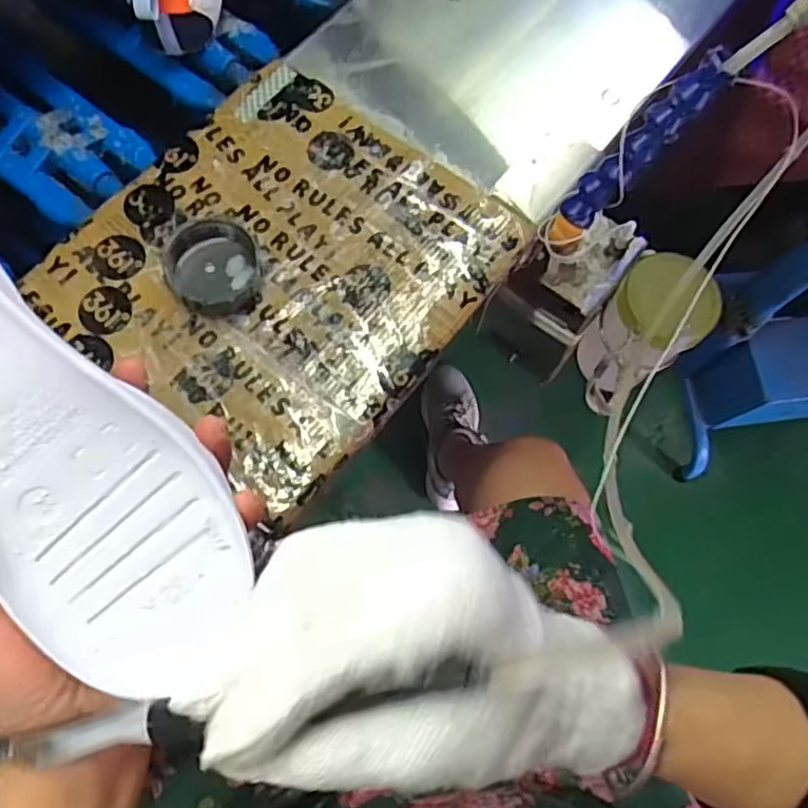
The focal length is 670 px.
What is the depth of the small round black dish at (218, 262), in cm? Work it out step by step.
Edge pixels: (163, 268), (261, 268)
Actual size ≈ 6.4 cm
Apparent size = 261 − 163 = 98 px
Distance = focal length × actual size / apparent size = 670 × 6.4 / 98 = 43.8 cm
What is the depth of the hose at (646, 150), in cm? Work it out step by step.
Edge pixels: (726, 54), (566, 220)
Actual size ≈ 14.3 cm
Apparent size = √((726 − 566)² + (220 − 54)²) = 231 px
Distance = focal length × actual size / apparent size = 670 × 14.3 / 231 = 41.5 cm
